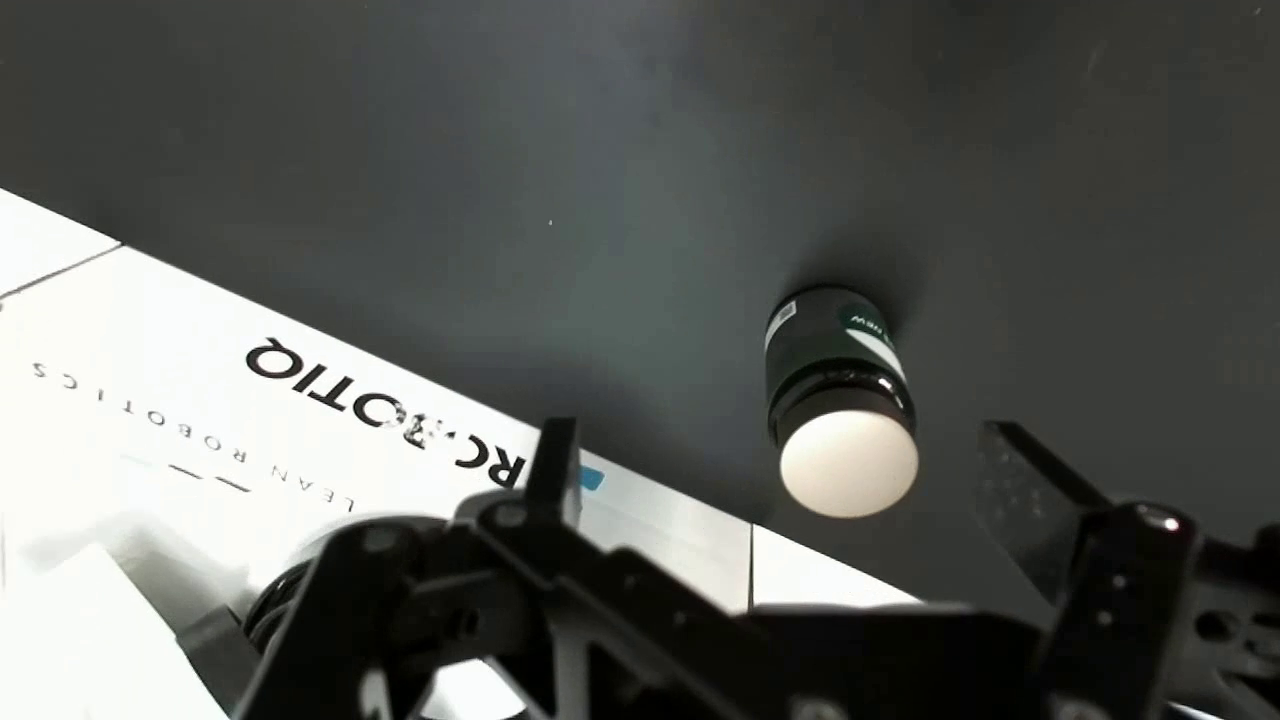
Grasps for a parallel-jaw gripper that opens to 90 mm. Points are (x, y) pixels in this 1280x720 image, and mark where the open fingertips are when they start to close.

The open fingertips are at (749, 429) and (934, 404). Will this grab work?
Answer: Yes

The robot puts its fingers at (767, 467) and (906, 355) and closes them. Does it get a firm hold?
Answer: Yes

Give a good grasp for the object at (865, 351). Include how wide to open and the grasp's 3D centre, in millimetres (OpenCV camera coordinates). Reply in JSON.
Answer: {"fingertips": [[744, 431], [940, 402]], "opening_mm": 83, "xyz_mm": [85, 24, 320]}

